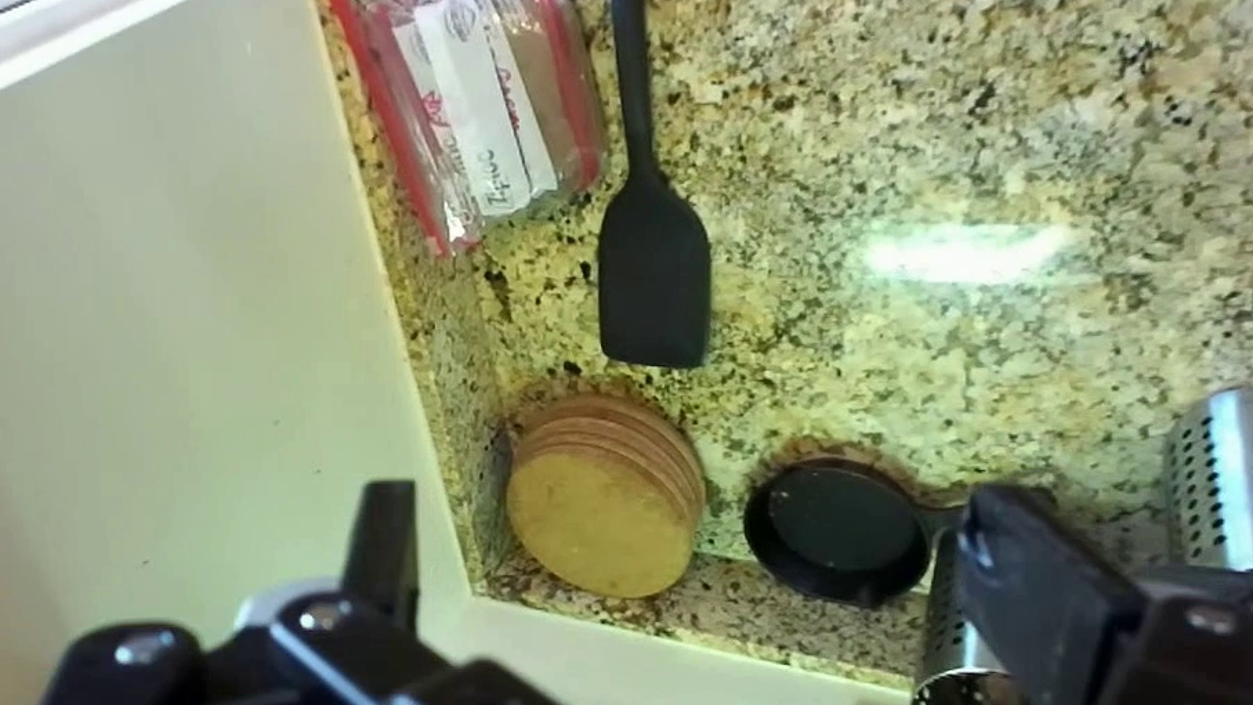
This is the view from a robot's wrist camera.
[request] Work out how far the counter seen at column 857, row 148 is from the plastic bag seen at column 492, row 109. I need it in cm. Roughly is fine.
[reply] Approx. 26 centimetres.
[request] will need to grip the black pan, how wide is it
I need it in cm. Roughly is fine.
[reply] Approx. 16 centimetres.
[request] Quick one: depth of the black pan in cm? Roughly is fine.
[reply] Approx. 91 centimetres.
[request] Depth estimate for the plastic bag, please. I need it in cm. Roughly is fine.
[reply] Approx. 72 centimetres.
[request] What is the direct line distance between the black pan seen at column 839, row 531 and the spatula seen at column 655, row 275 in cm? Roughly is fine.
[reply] Approx. 29 centimetres.
